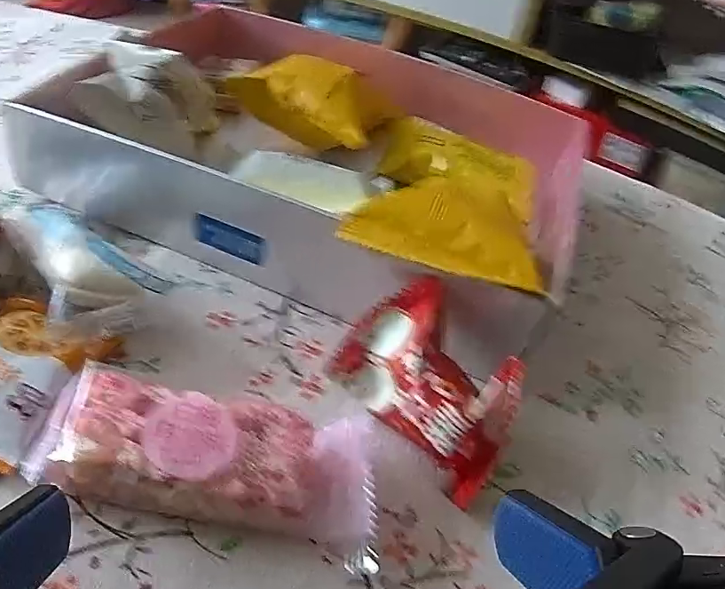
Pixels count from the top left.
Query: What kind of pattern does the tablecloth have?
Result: It has a floral pattern of small flowers and thin branches on a pale background.
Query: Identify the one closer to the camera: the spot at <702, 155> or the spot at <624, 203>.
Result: spot at <624, 203>
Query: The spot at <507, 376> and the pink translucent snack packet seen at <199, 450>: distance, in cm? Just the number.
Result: 9.9
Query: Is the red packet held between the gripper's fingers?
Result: No, the red packet is lying on the table.
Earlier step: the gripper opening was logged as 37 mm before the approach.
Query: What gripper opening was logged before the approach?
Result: 37 mm
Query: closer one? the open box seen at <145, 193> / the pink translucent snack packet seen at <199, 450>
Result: pink translucent snack packet
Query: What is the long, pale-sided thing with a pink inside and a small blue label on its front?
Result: An open box
